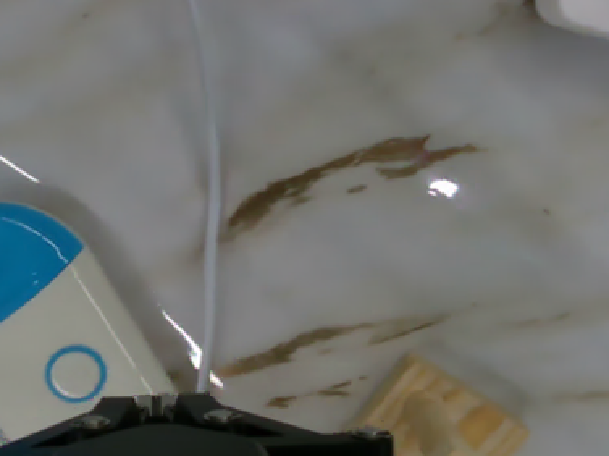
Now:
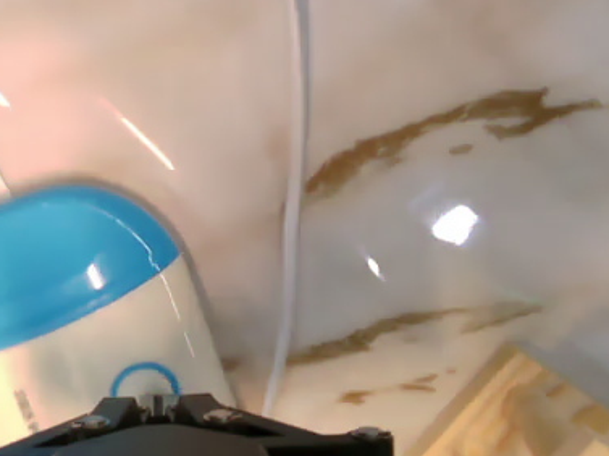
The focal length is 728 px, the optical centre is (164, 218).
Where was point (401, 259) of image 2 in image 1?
[310, 281]
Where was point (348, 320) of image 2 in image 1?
[269, 336]
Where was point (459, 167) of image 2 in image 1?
[357, 203]
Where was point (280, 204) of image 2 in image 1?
[204, 238]
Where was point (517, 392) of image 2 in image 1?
[415, 397]
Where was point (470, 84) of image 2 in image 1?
[363, 132]
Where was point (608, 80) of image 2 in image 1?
[483, 125]
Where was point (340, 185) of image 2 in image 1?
[255, 220]
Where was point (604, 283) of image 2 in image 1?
[490, 300]
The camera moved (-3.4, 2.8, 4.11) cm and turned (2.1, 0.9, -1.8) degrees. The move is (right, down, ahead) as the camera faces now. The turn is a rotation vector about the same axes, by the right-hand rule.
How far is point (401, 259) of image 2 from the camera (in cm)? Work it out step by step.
In image 1: (310, 281)
Lens distortion: small
Without the rotation = (310, 281) rotated by (-2.1, -0.9, 1.8) degrees = (296, 312)
Disparity in x = 296 − 401 = -105 px
Pixels from centre = 296 − 164 = 132 px
Depth = (focal length × move right − pixels from centre × move ahead) ÷ disparity = (728 × (-3.4) − 132 × 4.11) ÷ (-105) = (-2475.2 − 542.52) ÷ (-105) = -3017.72 ÷ (-105) = 28.7 cm
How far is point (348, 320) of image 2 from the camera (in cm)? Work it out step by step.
In image 1: (269, 336)
Lens distortion: small
Without the rotation = (269, 336) rotated by (-2.1, -0.9, 1.8) degrees = (254, 366)
Disparity in x = 254 − 348 = -94 px
Pixels from centre = 254 − 164 = 90 px
Depth = (focal length × move right − pixels from centre × move ahead) ÷ disparity = (728 × (-3.4) − 90 × 4.11) ÷ (-94) = (-2475.2 − 369.9) ÷ (-94) = -2845.1 ÷ (-94) = 30.3 cm
